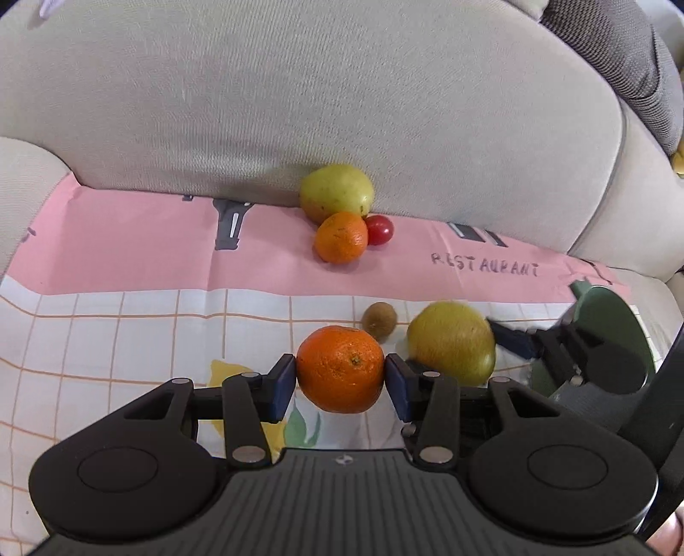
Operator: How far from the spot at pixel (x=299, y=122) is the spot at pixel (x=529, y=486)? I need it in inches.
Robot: About 11.8 inches.
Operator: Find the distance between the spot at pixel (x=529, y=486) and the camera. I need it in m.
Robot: About 0.045 metres.
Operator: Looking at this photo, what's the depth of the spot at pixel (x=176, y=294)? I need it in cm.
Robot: About 21.6 centimetres.
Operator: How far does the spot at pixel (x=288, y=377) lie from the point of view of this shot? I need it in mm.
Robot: About 124 millimetres.
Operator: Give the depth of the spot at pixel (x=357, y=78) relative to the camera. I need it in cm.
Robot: About 24.6 centimetres.
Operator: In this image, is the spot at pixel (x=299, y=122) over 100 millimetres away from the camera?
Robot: Yes.
